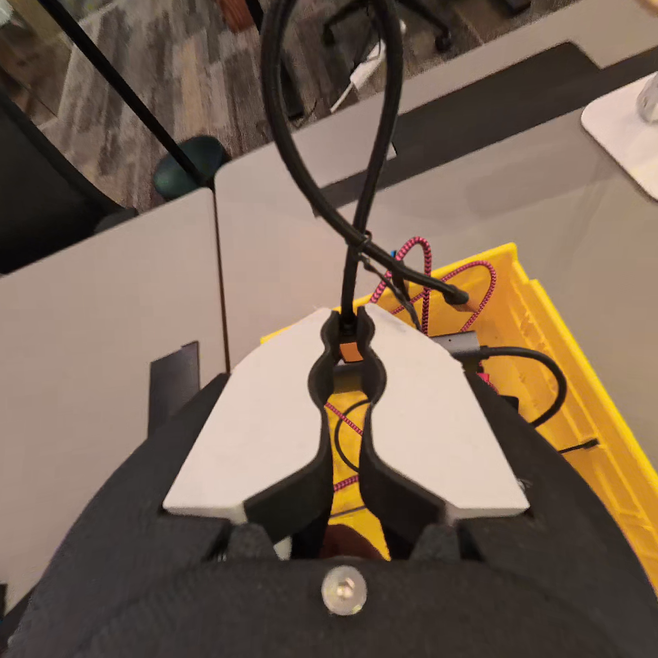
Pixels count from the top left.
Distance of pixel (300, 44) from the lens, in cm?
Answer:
199.1
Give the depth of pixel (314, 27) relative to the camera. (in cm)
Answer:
201.6
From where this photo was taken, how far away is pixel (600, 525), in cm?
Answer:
5.7
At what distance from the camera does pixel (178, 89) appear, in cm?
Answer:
222.7
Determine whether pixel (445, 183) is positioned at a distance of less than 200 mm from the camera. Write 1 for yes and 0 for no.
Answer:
0
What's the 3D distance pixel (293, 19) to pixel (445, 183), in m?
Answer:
2.330
